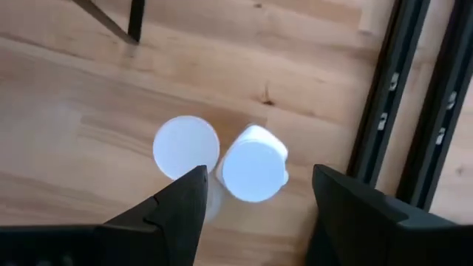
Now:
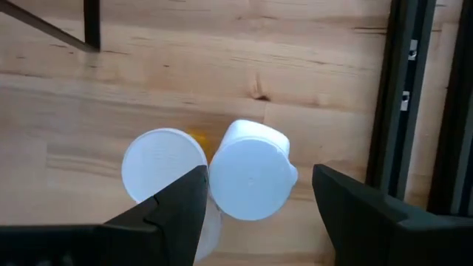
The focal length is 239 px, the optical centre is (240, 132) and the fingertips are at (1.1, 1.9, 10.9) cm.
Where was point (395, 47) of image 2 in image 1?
[381, 78]
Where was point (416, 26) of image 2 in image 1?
[399, 63]
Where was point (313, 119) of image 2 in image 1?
[308, 126]
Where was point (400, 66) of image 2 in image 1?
[382, 93]
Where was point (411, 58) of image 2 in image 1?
[391, 89]
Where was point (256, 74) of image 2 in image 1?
[265, 83]
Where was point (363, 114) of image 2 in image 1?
[348, 128]
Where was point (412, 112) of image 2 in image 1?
[386, 132]
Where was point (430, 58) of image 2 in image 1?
[407, 90]
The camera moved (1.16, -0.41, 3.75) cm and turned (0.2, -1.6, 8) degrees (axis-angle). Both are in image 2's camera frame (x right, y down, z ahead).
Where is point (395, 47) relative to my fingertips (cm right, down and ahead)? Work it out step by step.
In image 1: (381, 78)
Lens distortion: small
With the camera's turn undone = (381, 78) rotated by (-0.2, 1.6, -8) degrees = (381, 58)
Parallax in x = 381 - 395 = -14 px
Pixels from centre = 381 - 240 = 141 px
Depth = (focal length × move right - pixels from centre × move ahead) / parallax = (239 × 1.16 - 141 × 3.75) / (-14) = (277.24 - 528.75) / (-14) = -251.51 / (-14) = 18.0 cm
Right of the camera ≈ 11.9 cm
Down from the camera ≈ -6.5 cm
From the fingertips = (right, down, depth) - fingertips = (11.9, -6.5, 18.0) - (1.1, 1.9, 10.9) = (10.8, -8.4, 7.1) cm
Would the fingertips close on that exact spot? no
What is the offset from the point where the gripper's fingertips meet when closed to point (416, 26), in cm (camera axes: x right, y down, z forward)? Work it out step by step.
In image 1: (399, 63)
Lens distortion: small
With the camera's turn undone = (399, 63) rotated by (-0.2, 1.6, -8) degrees = (397, 40)
Parallax in x = 397 - 416 = -19 px
Pixels from centre = 397 - 240 = 157 px
Depth = (focal length × move right - pixels from centre × move ahead) / parallax = (239 × 1.16 - 157 × 3.75) / (-19) = (277.24 - 588.75) / (-19) = -311.51 / (-19) = 16.4 cm
Right of the camera ≈ 12.3 cm
Down from the camera ≈ -7.4 cm
From the fingertips = (right, down, depth) - fingertips = (12.3, -7.4, 16.4) - (1.1, 1.9, 10.9) = (11.2, -9.3, 5.5) cm
Would the fingertips close on that exact spot? no
